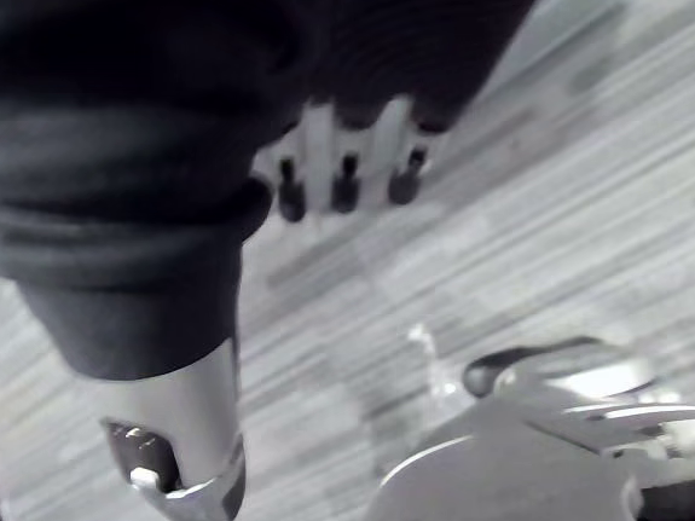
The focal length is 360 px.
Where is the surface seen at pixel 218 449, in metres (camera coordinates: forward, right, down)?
(0.084, -0.031, 0.045)

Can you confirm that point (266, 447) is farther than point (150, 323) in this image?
Yes

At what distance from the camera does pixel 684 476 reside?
0.460 ft

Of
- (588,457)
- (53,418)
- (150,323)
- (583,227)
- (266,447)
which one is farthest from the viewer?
(53,418)

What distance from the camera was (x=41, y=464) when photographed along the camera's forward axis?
897 millimetres

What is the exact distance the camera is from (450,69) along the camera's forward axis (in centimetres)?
6.5

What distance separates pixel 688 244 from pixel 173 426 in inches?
25.35

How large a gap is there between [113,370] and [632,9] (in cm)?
75.9

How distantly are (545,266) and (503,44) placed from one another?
52.9 centimetres

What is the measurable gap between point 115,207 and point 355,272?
58.2cm

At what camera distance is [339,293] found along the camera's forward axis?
637mm

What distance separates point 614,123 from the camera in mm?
526

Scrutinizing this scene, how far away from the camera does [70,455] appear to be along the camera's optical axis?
86.0 cm

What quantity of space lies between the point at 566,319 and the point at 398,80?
56.0cm

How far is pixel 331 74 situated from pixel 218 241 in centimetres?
3.3

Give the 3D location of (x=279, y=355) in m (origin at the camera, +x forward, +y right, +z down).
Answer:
(0.667, -0.126, 0.178)

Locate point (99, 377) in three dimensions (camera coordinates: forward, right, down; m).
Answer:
(0.065, -0.045, 0.021)

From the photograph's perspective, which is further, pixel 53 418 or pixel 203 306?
pixel 53 418

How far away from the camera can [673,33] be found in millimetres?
511

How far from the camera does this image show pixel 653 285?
1.611 feet

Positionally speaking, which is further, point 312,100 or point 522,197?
point 522,197

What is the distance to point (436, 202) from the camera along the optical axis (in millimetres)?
595

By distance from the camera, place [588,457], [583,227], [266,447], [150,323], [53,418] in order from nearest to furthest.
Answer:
[150,323]
[588,457]
[583,227]
[266,447]
[53,418]
